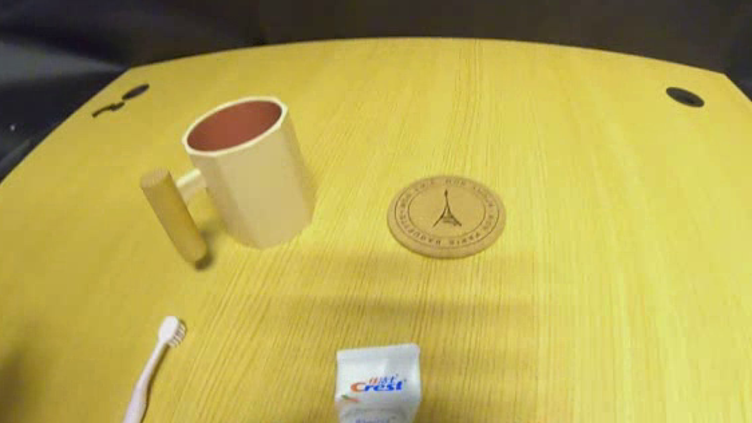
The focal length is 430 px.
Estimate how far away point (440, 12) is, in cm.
52.0
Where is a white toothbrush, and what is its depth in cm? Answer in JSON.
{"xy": [170, 332], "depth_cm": 26.6}
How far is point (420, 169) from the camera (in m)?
0.36
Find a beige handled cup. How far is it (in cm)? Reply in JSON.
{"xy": [236, 172], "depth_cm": 26.5}
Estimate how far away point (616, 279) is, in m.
0.27
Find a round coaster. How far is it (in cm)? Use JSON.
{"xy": [444, 212], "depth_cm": 32.6}
